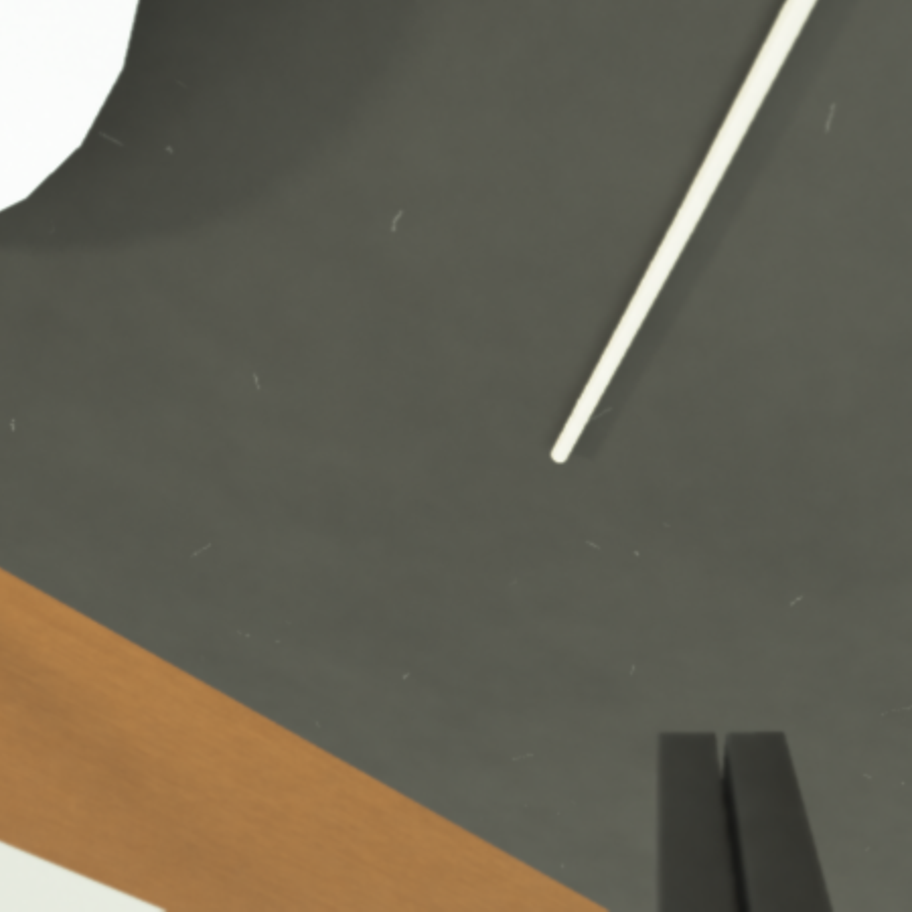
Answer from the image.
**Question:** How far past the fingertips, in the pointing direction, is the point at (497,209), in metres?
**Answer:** Around 0.139 metres

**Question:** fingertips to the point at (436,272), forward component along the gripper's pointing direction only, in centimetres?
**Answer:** Around 14.9 centimetres

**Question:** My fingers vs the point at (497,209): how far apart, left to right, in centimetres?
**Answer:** Left 3.0 centimetres

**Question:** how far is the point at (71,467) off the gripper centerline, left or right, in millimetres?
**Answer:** Left 166 millimetres

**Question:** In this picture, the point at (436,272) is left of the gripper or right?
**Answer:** Left

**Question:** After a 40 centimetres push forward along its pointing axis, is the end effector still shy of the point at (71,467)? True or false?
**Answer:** False

